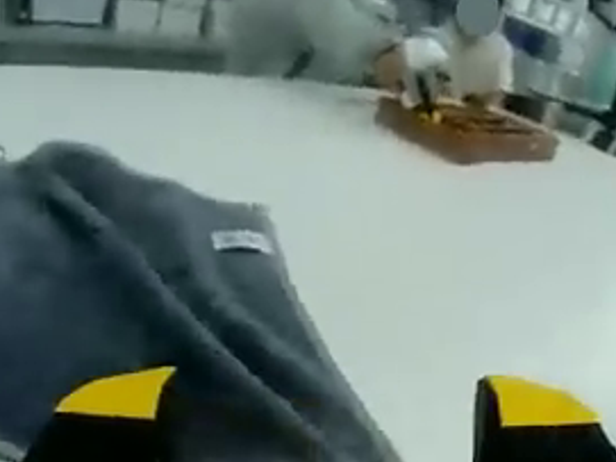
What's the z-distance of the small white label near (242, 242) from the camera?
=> About 417 millimeters.
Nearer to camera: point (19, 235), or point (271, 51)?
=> I'd say point (19, 235).
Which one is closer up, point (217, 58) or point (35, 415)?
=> Point (35, 415) is nearer.
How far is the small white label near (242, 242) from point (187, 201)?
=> I get 72 millimeters.
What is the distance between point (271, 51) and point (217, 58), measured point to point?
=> 1435 millimeters
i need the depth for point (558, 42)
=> Somewhere near 3873 millimeters.
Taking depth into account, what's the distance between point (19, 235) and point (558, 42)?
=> About 4739 millimeters apart.
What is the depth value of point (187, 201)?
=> Estimated at 442 millimeters.
